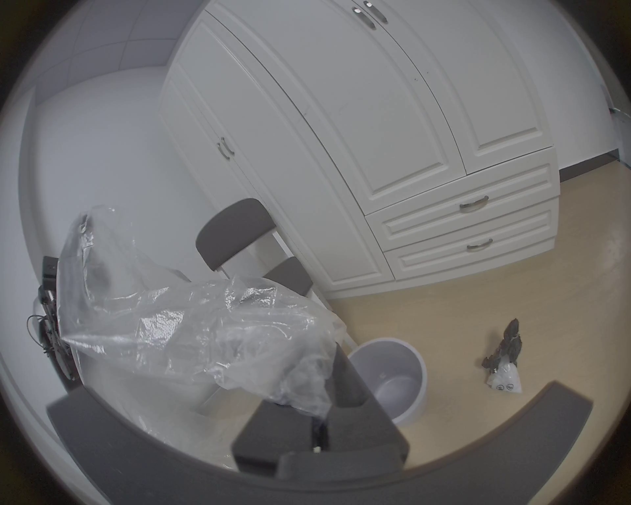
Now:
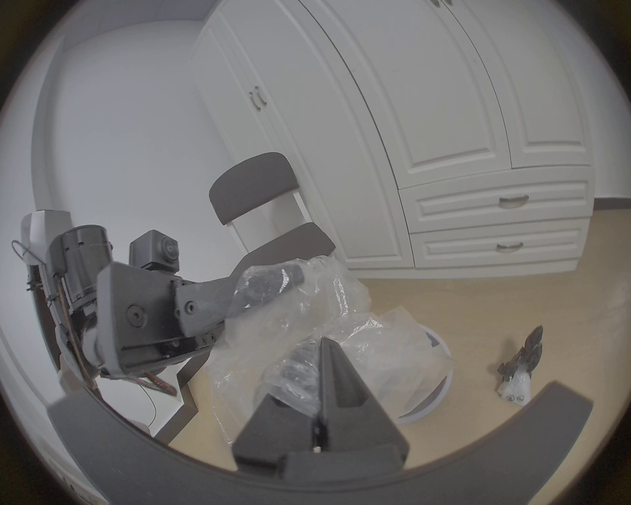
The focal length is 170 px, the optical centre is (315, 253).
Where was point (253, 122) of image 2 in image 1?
[225, 170]
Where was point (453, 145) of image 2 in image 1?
[406, 167]
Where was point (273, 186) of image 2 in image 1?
[252, 230]
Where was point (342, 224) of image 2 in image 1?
[322, 252]
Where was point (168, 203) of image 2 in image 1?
[158, 255]
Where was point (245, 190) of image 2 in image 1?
[228, 237]
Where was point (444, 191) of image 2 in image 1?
[406, 210]
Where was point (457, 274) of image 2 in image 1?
[436, 278]
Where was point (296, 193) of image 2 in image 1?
[274, 233]
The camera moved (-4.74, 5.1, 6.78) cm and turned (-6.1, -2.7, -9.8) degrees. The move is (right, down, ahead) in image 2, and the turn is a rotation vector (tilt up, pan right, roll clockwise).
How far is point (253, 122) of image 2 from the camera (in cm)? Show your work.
Same point in image 1: (225, 170)
Lens distortion: too large to triangulate
Depth by eye ≈ 66.9 cm
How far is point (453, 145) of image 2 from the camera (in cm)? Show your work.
Same point in image 1: (406, 167)
Lens distortion: too large to triangulate
Depth by eye ≈ 37.4 cm
